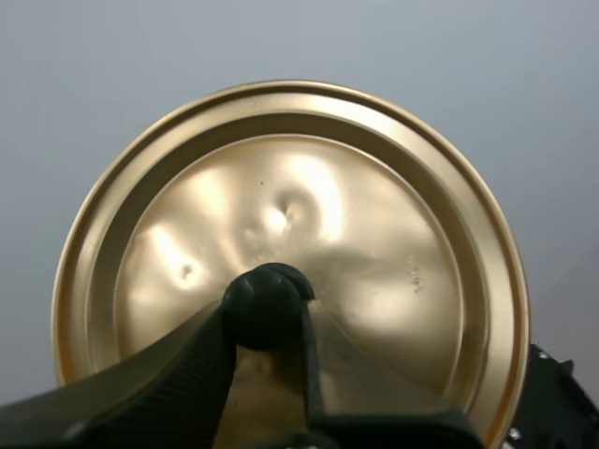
How much is the distance from the spot at pixel <255, 324> to the spot at pixel <518, 87>? Answer in metres. Round it. Return JSON. Answer: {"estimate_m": 0.44}
How much is the distance from the spot at pixel <399, 21> to the spot at pixel <382, 28>? Answer in metres. Round it. Return JSON. Answer: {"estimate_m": 0.02}
How much is the distance from the spot at pixel <421, 88> to the spot at pixel <571, 308>? Answer in metres. Round it. Return JSON. Answer: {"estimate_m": 0.35}
Tell me the distance from the camera to the spot at pixel <399, 21>. Answer in metres. Round it. Return JSON. Answer: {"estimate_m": 0.40}
Estimate the camera's range to the spot at pixel <47, 42>. Answer in metres. Round it. Return JSON. Answer: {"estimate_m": 0.38}
